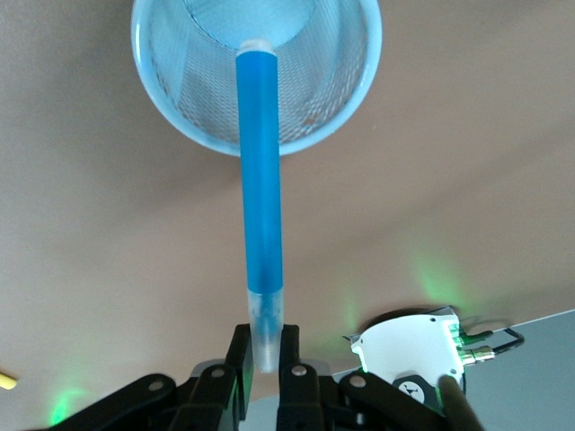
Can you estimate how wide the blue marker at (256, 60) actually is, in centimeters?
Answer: 1.4 centimeters.
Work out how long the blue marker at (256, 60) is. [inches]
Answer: 5.4 inches.
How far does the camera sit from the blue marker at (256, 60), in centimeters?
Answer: 11.6 centimeters.
